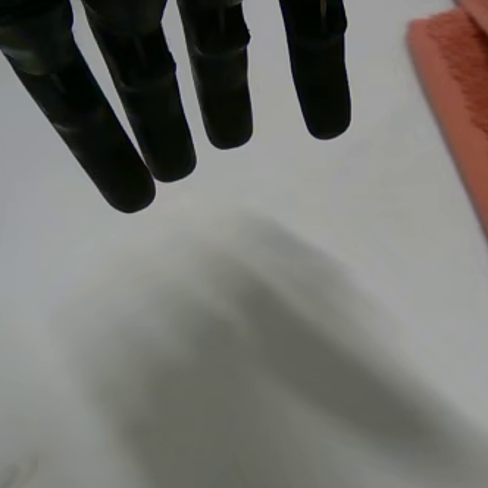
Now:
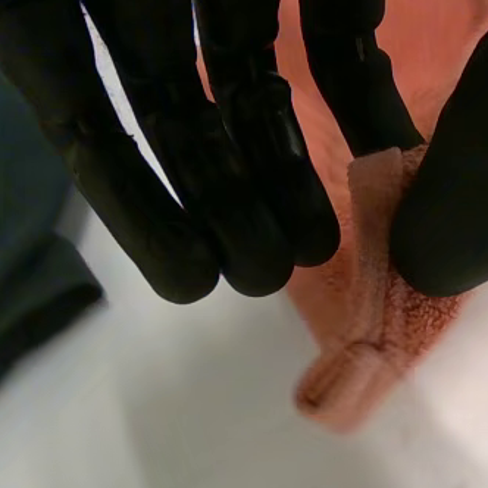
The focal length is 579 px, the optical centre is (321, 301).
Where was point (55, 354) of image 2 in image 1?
out of view
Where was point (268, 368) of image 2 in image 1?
[1, 366]
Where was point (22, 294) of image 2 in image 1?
out of view
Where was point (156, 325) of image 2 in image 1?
out of view
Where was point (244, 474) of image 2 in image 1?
out of view
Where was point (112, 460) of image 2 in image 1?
out of view
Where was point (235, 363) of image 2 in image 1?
out of view
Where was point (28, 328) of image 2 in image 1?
out of view
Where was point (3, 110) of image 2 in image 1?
out of view
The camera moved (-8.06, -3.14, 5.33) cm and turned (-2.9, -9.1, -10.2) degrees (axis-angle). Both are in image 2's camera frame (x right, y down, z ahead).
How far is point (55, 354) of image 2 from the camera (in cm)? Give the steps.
Match in image 1: out of view, so can't triangulate
Depth ≈ 25.0 cm
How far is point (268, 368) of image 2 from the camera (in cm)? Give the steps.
Match in image 1: (1, 366)
Lens distortion: small
Without the rotation = (1, 366) rotated by (2.9, 9.1, 10.2) degrees = (109, 287)
Shift in x = 109 - 268 = -159 px
Pixels from centre = 109 - 321 = -212 px
Depth = (focal length × move right - pixels from centre × move ahead) / shift = (579 × (-8.06) - (-212) × 5.33) / (-159) = (-4666.74 - (-1129.96)) / (-159) = -3536.78 / (-159) = 22.2 cm
